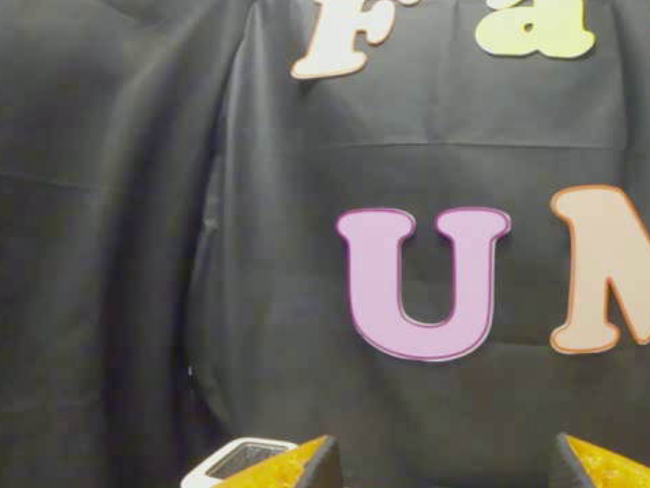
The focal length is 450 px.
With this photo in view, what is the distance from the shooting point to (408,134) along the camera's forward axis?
0.830 m

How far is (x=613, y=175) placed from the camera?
646 mm

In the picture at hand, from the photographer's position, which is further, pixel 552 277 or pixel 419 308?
pixel 419 308

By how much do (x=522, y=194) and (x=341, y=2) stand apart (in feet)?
2.354

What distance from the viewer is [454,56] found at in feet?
2.663

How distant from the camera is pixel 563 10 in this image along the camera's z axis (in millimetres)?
728

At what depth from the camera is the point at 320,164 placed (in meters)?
0.905

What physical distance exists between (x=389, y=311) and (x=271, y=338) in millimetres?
267

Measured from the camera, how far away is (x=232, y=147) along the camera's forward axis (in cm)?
97.6

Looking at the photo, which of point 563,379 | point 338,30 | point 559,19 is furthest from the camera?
point 338,30

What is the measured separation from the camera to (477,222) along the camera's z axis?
74.1 cm

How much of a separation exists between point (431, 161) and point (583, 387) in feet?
1.798

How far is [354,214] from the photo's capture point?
85.1 cm

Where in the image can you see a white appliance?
(235, 461)

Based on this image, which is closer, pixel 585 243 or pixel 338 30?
pixel 585 243

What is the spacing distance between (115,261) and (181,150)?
1.014 ft

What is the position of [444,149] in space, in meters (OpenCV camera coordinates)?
(0.215, -0.205, 0.792)

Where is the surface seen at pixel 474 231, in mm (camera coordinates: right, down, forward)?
(257, -27, 742)
